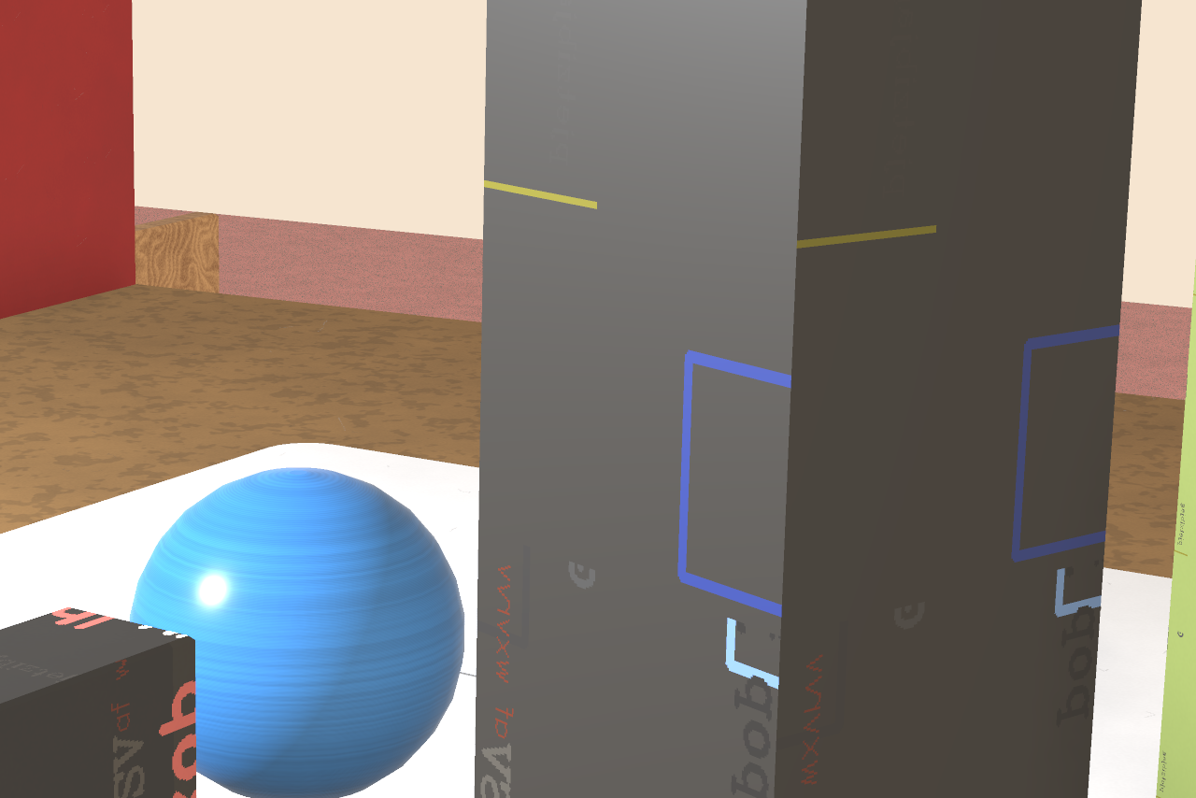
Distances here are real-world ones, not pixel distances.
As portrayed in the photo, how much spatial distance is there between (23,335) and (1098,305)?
2.396ft

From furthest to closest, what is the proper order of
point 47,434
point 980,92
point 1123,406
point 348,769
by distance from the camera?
point 1123,406, point 47,434, point 348,769, point 980,92

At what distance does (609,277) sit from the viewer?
376 mm

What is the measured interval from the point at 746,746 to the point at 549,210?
8.2 cm

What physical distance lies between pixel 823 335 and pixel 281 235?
5288mm

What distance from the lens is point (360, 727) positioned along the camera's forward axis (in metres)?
0.530

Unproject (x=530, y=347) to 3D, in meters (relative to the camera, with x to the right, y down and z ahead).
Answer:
(-0.010, -0.008, 0.392)

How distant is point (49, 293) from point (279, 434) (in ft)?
0.893

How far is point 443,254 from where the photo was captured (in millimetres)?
5385

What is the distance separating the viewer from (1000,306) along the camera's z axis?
374 mm

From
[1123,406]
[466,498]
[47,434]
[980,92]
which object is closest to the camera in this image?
[980,92]

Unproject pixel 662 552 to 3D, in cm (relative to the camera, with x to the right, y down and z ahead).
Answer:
(0.9, 2.2, 37.4)

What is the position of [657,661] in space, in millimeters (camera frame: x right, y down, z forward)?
(8, 37, 378)

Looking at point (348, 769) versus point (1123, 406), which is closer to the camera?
point (348, 769)

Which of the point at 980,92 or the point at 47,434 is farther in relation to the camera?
the point at 47,434

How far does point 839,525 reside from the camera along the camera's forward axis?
0.361 metres

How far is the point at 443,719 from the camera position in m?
0.613

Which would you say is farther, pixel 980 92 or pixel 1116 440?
pixel 1116 440

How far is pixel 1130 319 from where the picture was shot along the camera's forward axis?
4.863 metres

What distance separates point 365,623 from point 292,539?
2.2 centimetres

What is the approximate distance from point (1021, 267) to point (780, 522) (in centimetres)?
5.4

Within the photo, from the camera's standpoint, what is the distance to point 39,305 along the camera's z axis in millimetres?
1125

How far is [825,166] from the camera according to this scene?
1.137ft
